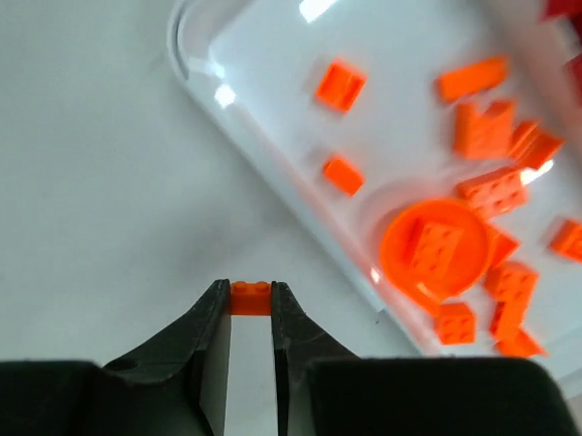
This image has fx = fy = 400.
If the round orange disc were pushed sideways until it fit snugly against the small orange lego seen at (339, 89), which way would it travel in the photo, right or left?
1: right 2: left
2: left
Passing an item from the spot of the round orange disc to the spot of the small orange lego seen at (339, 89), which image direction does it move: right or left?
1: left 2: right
1: left
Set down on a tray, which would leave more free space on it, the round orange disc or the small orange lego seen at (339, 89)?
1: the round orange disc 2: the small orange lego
2: the small orange lego
